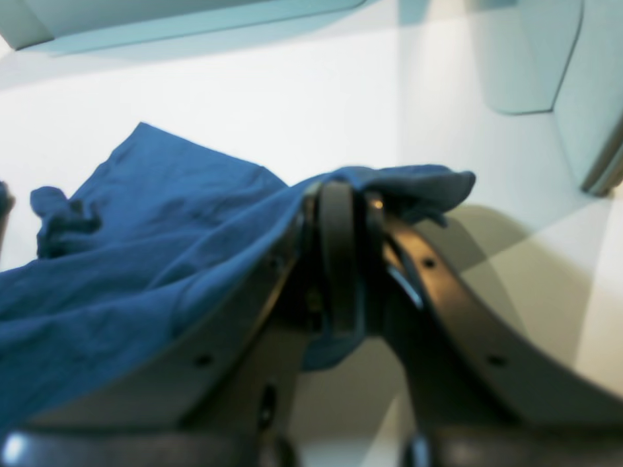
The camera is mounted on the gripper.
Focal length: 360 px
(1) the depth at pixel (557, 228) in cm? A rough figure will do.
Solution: Approx. 27 centimetres.
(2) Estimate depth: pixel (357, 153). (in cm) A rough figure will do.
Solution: Approx. 37 centimetres.
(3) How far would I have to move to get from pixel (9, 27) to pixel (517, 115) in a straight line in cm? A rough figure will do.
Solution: Approx. 84 centimetres.
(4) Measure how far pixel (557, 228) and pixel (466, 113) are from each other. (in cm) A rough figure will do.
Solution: Approx. 15 centimetres.
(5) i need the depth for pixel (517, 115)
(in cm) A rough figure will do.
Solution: Approx. 34 centimetres.
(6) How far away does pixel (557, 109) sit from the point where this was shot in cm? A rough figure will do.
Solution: Approx. 31 centimetres.
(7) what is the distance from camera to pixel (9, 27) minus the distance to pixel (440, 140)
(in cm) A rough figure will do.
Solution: Approx. 34 centimetres.
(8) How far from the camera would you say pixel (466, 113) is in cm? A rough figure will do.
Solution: Approx. 36 centimetres.
